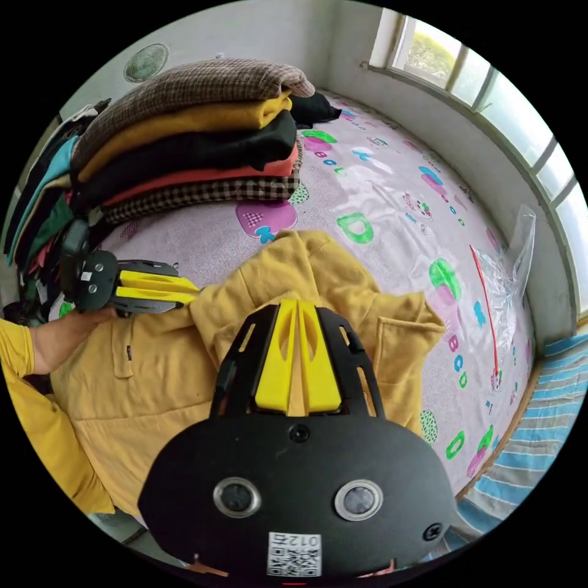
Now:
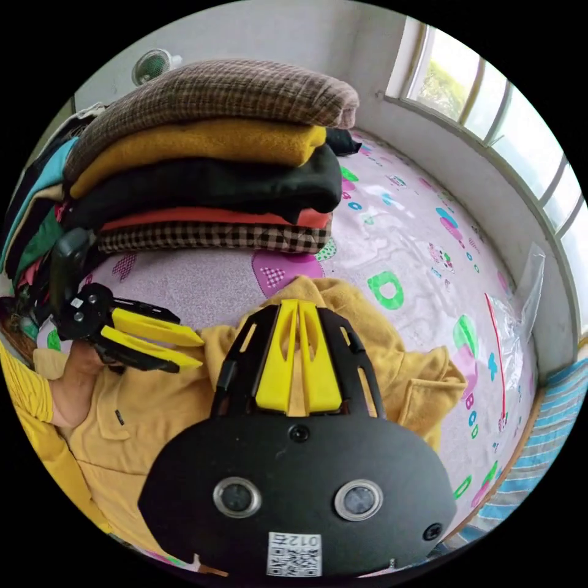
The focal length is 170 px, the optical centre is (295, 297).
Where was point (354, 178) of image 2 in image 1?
[332, 140]
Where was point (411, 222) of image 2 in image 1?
[388, 176]
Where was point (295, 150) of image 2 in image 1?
[252, 118]
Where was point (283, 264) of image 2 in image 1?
[261, 209]
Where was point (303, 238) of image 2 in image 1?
[275, 185]
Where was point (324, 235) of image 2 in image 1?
[292, 182]
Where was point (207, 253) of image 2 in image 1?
[199, 208]
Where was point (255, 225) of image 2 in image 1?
[235, 178]
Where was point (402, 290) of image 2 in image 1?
[372, 228]
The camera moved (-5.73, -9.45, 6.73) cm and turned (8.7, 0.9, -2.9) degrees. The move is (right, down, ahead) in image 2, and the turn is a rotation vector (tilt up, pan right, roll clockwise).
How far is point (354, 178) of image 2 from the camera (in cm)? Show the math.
Same point in image 1: (332, 140)
Lens distortion: too large to triangulate
Estimated depth ≈ 58.6 cm
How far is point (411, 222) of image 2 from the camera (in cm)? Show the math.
Same point in image 1: (388, 176)
Lens distortion: too large to triangulate
Estimated depth ≈ 51.4 cm
